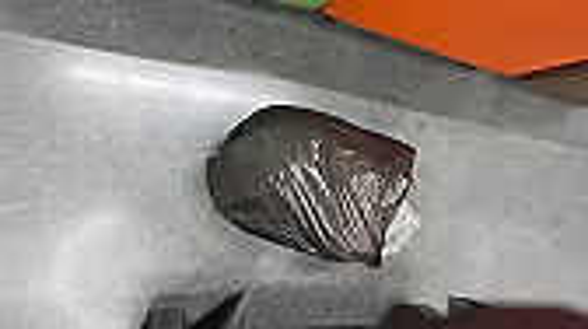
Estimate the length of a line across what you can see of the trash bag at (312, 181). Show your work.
True span ≈ 23.1 cm
Opposite edges: (291, 247), (334, 118)
Span in pixels = √((334 - 291)² + (247 - 118)²) = 136 px
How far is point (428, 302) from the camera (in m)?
0.888
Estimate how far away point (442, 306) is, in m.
0.917
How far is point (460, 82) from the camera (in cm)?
94.8
